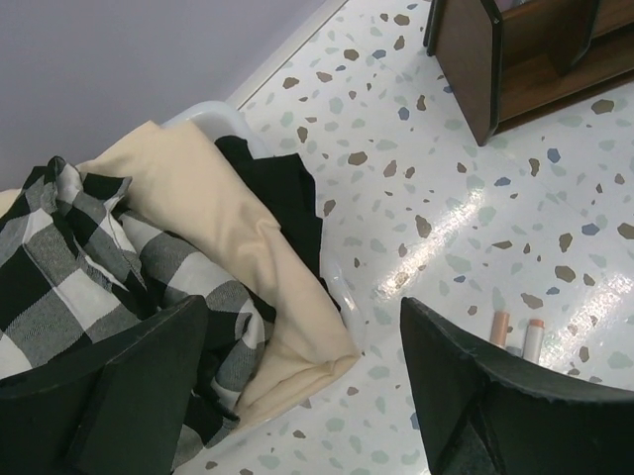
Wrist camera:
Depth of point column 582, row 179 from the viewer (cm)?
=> Close to 37.7 centimetres.
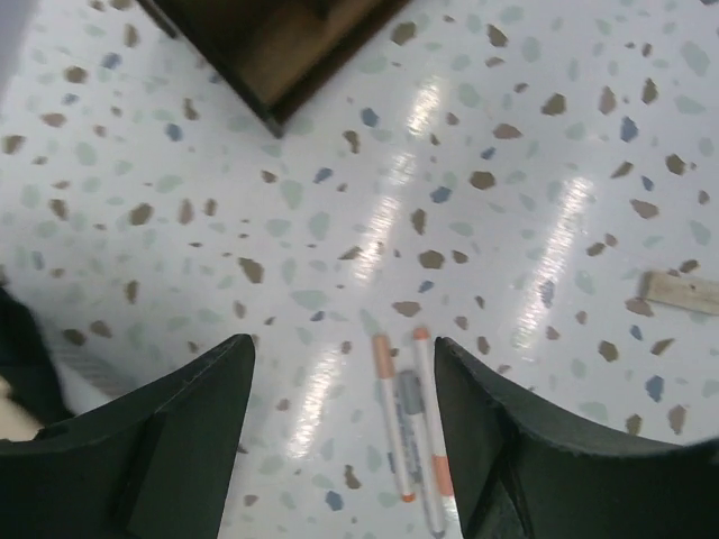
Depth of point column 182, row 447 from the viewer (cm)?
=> Close to 8.9 centimetres.
